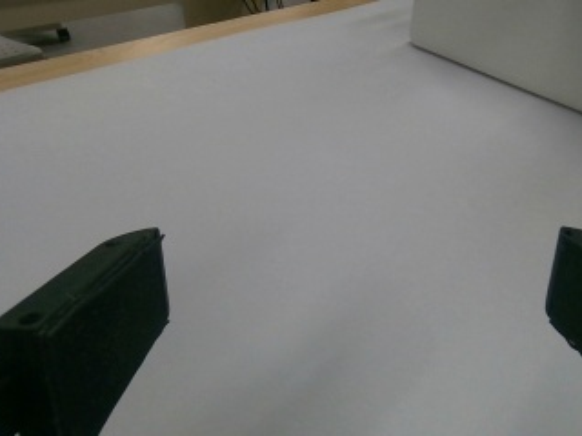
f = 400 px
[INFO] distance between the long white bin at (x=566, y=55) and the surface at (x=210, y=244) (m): 0.338
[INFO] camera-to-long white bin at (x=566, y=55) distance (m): 0.324
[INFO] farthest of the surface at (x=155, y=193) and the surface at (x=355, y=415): surface at (x=155, y=193)
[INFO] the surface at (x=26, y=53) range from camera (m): 1.537
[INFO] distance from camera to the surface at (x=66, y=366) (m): 0.061
